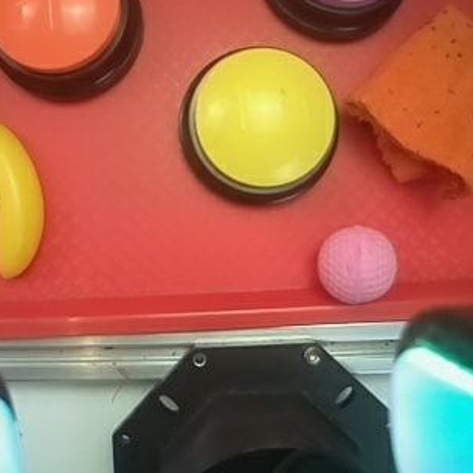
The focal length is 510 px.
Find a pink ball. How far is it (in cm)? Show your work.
Location: (357, 264)
Edge pixels: (318, 271), (396, 258)
Size in pixels = √((396 - 318)² + (271 - 258)²) = 79 px
Physical size ≈ 4.1 cm
Depth = focal length × physical size / size in pixels = 510 × 4.1 / 79 = 26.5 cm
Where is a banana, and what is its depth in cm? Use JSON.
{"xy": [10, 196], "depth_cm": 26.3}
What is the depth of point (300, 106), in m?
0.26
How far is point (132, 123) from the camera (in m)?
0.28
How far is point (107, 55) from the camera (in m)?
0.26
